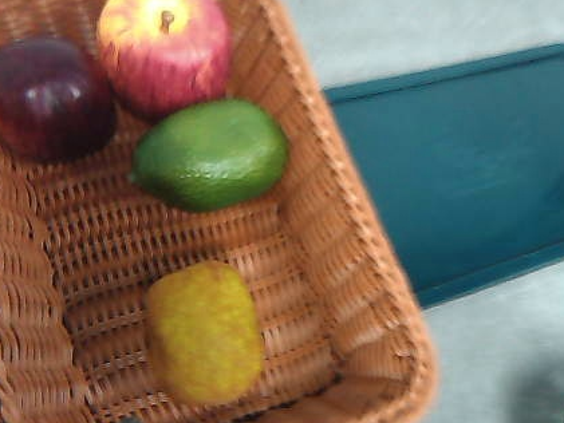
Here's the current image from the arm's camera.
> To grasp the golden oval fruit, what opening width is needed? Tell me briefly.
roughly 5.1 cm
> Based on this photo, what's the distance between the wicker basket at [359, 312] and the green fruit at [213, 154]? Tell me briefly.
Approximately 11.3 cm.
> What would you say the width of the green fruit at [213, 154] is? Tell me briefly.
About 5.5 cm across.
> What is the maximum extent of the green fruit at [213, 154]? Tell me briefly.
I make the green fruit at [213, 154] about 8.5 cm.
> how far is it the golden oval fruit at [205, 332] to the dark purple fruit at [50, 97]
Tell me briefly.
That's roughly 13.9 cm.
